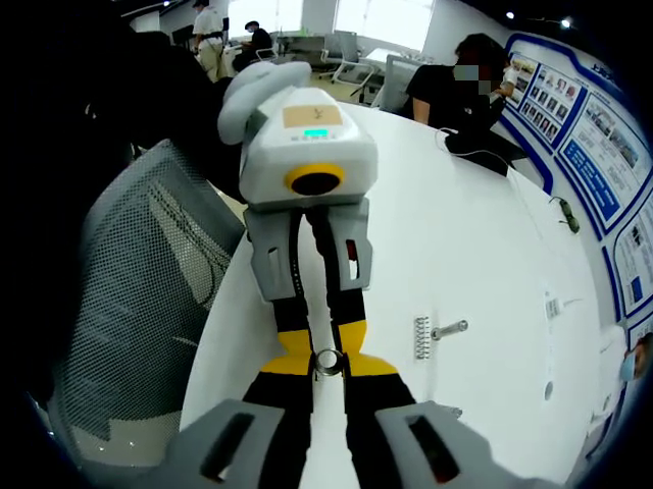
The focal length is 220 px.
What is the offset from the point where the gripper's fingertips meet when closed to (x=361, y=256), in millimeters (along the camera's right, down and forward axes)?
(17, -59, 17)

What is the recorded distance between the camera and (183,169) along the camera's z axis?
18.0cm

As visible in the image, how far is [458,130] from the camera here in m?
0.406

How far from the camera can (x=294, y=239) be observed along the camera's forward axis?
0.462ft

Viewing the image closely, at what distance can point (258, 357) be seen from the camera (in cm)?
20.0

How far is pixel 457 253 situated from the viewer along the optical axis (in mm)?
294

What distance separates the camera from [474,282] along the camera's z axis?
27.0 cm

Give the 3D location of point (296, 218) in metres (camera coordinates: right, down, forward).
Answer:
(-0.023, -0.022, 0.141)

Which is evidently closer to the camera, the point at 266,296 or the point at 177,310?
the point at 266,296

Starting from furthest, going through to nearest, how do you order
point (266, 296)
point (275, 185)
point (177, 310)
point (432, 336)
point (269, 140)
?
1. point (432, 336)
2. point (177, 310)
3. point (266, 296)
4. point (275, 185)
5. point (269, 140)

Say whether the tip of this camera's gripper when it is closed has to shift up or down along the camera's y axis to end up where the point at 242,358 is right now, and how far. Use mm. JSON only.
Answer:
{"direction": "down", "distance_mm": 53}

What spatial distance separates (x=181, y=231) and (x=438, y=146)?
0.574 m

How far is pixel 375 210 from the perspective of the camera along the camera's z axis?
315mm

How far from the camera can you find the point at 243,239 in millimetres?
268

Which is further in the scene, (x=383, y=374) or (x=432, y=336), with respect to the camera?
(x=432, y=336)

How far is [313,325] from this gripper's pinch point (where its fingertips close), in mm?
103

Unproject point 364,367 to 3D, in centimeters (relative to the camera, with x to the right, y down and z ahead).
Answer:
(1.6, 5.2, 8.7)

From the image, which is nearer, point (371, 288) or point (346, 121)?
point (346, 121)

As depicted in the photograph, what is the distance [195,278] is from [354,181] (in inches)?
8.82

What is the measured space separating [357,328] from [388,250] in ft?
0.543

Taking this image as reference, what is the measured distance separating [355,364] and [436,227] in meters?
0.286

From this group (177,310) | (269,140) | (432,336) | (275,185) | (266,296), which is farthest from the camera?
(432,336)

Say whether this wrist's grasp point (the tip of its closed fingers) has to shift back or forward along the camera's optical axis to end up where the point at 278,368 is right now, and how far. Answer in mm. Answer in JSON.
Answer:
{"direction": "back", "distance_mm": 44}

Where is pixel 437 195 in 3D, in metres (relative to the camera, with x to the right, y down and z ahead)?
(0.198, -0.105, 0.354)

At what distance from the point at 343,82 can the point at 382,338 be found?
207.0cm

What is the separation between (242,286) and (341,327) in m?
0.151

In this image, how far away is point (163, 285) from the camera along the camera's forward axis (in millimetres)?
181
